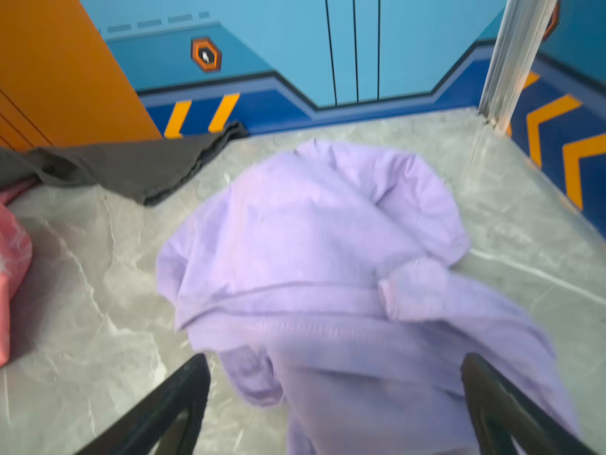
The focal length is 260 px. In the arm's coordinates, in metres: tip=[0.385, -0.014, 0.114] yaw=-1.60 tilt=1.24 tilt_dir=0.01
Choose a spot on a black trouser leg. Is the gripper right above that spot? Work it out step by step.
Black trouser leg: at (137, 165)
Where the gripper would land: (342, 395)
Offset right in the picture: about -0.313 m
Offset up in the picture: about 0.307 m
Picture right, in the arm's axes = (cos(yaw), sin(yaw)) = (cos(-1.60), sin(-1.60)) = (-0.029, -1.000)
Picture up, in the arm's axes = (-sin(yaw), cos(yaw)) = (1.000, -0.029)
Move = offset right * picture right + offset up * picture up = -0.313 * (-0.029, -1.000) + 0.307 * (1.000, -0.029) = (0.316, 0.304) m
New position = tip + move = (0.385, -0.014) + (0.316, 0.304) = (0.701, 0.290) m
Length of the move = sqrt(0.316^2 + 0.304^2) = 0.438 m
Lined up (within 0.02 m)? 0.438 >= 0.02, so no
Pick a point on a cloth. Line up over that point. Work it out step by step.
Cloth: at (325, 243)
Where the gripper would land: (342, 395)
Offset right in the picture: about -0.007 m
Offset up in the picture: about 0.077 m
Picture right, in the arm's axes = (cos(yaw), sin(yaw)) = (cos(-1.60), sin(-1.60)) = (-0.029, -1.000)
Picture up, in the arm's axes = (-sin(yaw), cos(yaw)) = (1.000, -0.029)
Move = offset right * picture right + offset up * picture up = -0.007 * (-0.029, -1.000) + 0.077 * (1.000, -0.029) = (0.077, 0.005) m
New position = tip + move = (0.385, -0.014) + (0.077, 0.005) = (0.462, -0.009) m
Length of the move = sqrt(0.077^2 + 0.005^2) = 0.077 m
Lined up already (within 0.02 m)? 0.077 >= 0.02, so no
